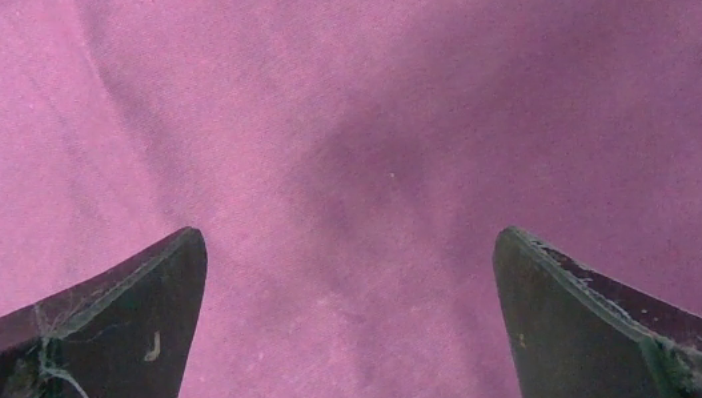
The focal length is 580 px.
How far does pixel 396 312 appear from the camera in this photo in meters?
0.21

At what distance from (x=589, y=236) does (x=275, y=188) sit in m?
0.11

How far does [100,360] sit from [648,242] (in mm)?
175

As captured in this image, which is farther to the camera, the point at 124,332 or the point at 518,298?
the point at 518,298

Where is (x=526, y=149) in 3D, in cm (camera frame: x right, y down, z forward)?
(6.0, -1.7, 19.7)

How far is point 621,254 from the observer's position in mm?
197

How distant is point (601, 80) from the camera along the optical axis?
7.44 inches

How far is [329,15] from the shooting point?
20.1cm

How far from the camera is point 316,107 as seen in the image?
0.21m

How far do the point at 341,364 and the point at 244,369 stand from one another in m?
0.04

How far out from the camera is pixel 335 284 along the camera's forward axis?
0.713 ft

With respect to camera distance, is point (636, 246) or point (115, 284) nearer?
point (115, 284)

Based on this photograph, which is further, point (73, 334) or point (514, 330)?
point (514, 330)

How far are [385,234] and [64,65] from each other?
141 millimetres

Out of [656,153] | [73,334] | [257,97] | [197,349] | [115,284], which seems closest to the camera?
[73,334]

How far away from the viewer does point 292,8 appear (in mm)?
203

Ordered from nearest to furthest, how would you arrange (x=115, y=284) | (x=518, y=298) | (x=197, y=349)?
(x=115, y=284)
(x=518, y=298)
(x=197, y=349)

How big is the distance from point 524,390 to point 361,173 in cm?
10.2

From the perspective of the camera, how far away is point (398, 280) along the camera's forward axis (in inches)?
8.38

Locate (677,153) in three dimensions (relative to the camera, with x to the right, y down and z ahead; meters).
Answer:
(0.108, -0.015, 0.189)

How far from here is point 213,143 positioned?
0.22 metres

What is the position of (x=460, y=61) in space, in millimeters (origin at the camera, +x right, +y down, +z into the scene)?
(38, -47, 196)

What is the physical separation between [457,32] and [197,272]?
117 millimetres
